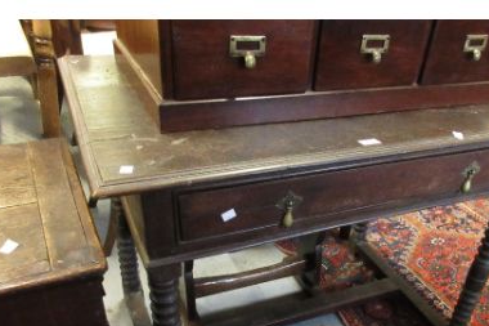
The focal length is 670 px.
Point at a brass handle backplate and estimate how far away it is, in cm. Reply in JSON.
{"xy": [247, 49], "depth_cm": 137.4}
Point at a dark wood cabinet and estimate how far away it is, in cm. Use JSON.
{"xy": [309, 70], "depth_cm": 147.6}
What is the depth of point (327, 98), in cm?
151.5
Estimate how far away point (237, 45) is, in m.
1.363
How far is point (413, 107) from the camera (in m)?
1.632
